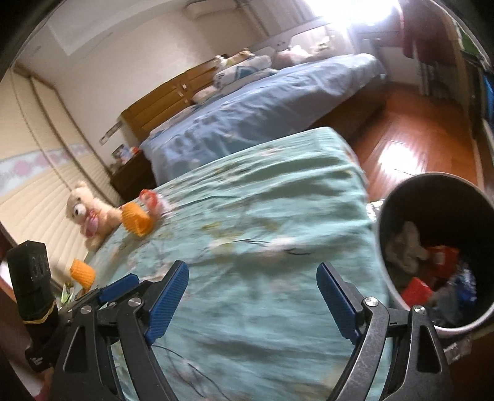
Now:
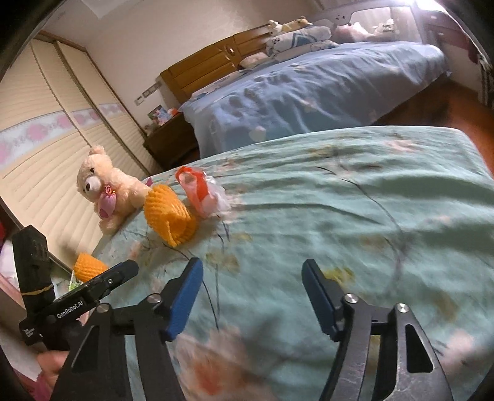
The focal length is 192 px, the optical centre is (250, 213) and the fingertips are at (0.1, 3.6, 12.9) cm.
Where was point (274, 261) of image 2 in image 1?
[188, 227]
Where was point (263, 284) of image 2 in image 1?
[183, 238]
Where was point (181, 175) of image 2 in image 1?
[142, 195]
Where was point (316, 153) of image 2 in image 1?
[217, 170]
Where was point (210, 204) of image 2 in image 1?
[159, 208]
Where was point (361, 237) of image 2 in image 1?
[228, 205]
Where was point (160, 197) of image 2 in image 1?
[131, 208]
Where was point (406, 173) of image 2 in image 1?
[262, 168]
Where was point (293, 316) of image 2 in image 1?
[195, 246]
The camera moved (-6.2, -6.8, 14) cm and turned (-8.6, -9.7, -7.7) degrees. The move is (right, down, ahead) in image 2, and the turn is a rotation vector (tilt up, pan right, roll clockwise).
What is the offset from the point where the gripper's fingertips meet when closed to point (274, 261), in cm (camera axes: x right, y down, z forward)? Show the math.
Match in image 1: (188, 227)
Lens distortion: small
With the camera's turn undone = (188, 227) rotated by (8.6, 9.7, 7.7) degrees = (223, 192)
Parallax in y = 192 − 261 = -69 px
Pixels from centre = 192 − 213 = -21 px
Depth = (focal length × move down − pixels from centre × move ahead) / parallax = (192 × (-6.8) − (-21) × 14) / (-69) = (-1305.6 − (-294)) / (-69) = -1011.6 / (-69) = 14.7 cm
Right of the camera ≈ 2.0 cm
Down from the camera ≈ 3.8 cm
Offset = (right, down, depth) − fingertips = (2.0, 3.8, 14.7) − (0.1, 3.6, 12.9) = (1.9, 0.2, 1.8) cm
Between the fingers? no
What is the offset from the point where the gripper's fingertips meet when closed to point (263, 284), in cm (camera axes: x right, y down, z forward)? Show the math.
Match in image 1: (183, 238)
Lens distortion: small
With the camera's turn undone = (183, 238) rotated by (8.6, 9.7, 7.7) degrees = (217, 202)
Parallax in y = 202 − 284 = -82 px
Pixels from centre = 202 − 213 = -11 px
Depth = (focal length × move down − pixels from centre × move ahead) / parallax = (192 × (-6.8) − (-11) × 14) / (-82) = (-1305.6 − (-154)) / (-82) = -1151.6 / (-82) = 14.0 cm
Right of the camera ≈ 1.0 cm
Down from the camera ≈ 5.5 cm
Offset = (right, down, depth) − fingertips = (1.0, 5.5, 14.0) − (0.1, 3.6, 12.9) = (0.9, 1.9, 1.1) cm
Between the fingers? no
